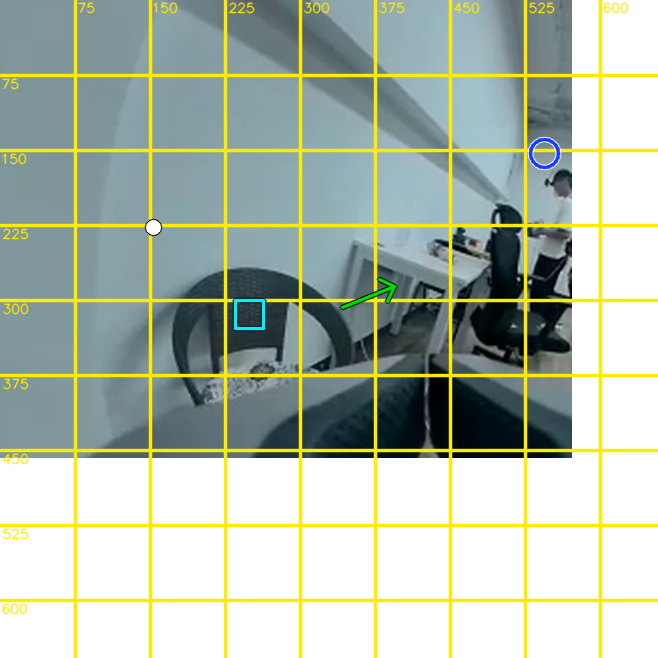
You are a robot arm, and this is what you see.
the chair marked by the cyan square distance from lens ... 3.5 feet.
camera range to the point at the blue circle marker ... 12.1 feet.
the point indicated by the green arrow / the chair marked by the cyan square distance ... 4.3 feet.
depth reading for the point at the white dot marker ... 2.9 feet.
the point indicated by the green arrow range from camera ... 6.8 feet.
